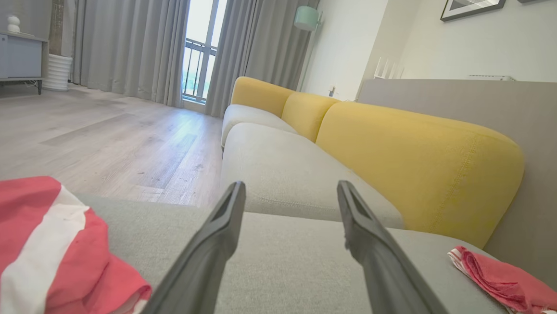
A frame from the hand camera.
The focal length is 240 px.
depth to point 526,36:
1.03 m
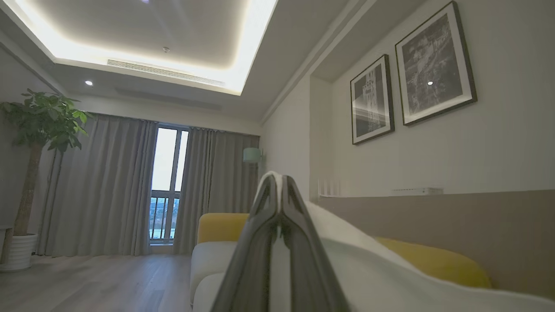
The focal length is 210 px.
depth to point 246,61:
2.50 m
